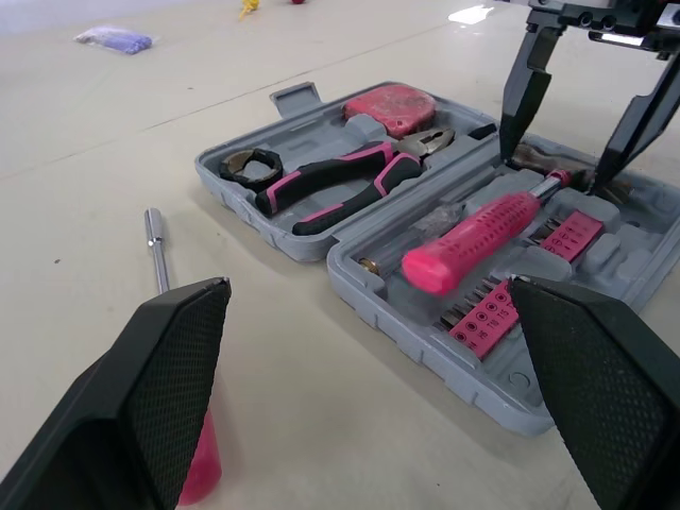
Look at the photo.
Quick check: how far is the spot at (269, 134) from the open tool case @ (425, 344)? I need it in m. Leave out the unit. 0.203
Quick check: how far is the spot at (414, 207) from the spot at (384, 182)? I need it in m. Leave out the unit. 0.033
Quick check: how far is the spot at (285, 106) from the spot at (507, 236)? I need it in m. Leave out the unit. 0.204
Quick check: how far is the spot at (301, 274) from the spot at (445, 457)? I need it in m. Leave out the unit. 0.112
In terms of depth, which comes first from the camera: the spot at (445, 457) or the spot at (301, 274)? spot at (445, 457)
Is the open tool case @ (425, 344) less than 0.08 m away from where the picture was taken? no
